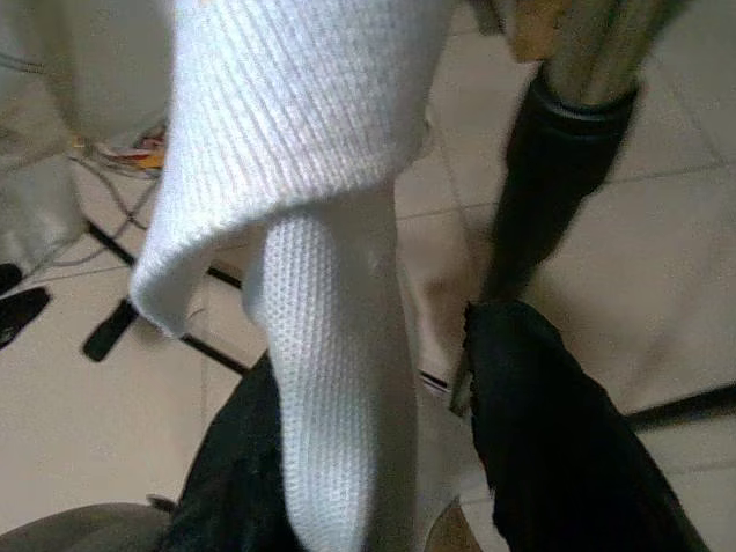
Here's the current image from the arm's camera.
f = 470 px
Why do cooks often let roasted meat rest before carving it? Resting helps the meat hold on to its juices when it is cut.
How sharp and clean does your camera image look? The image is rather grainy and soft, with some blur around the edges.
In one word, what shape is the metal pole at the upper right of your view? Cylindrical
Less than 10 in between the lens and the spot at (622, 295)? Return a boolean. False
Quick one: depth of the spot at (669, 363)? Roughly 33.0 in
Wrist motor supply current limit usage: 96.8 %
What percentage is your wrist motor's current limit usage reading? It reads 96.8 %.
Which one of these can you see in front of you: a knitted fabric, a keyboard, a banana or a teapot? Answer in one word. Fabric
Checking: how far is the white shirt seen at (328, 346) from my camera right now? Roughly 2.3 in
